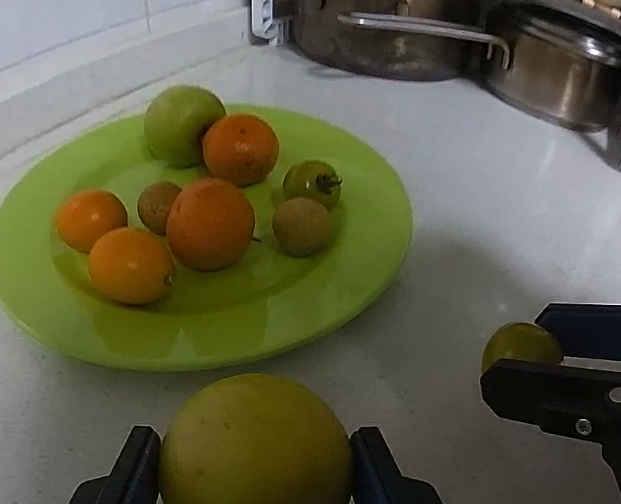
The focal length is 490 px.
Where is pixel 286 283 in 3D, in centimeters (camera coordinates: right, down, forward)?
(-1.1, 1.4, 21.5)

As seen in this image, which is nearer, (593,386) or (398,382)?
(593,386)

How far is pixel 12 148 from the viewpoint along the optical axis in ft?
1.053

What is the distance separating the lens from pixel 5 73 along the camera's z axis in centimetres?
30.2

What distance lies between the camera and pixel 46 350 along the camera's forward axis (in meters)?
0.186

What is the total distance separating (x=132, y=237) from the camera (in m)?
0.194

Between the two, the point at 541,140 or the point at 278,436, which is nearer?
the point at 278,436

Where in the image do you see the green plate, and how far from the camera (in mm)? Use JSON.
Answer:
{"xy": [355, 285], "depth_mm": 205}

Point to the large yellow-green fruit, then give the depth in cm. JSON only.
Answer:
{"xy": [256, 473], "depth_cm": 9.2}

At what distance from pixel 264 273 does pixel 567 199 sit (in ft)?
0.758

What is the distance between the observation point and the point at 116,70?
0.380 m

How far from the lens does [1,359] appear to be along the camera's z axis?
0.589 ft

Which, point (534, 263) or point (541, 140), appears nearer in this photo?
point (534, 263)

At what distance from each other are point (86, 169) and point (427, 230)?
0.205m

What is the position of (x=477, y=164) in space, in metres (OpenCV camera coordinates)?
(0.121, -0.065, 0.332)

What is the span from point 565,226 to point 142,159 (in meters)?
0.275

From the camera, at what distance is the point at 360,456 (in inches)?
4.15

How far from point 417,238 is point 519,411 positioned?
0.145 meters

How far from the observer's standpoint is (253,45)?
0.512 m
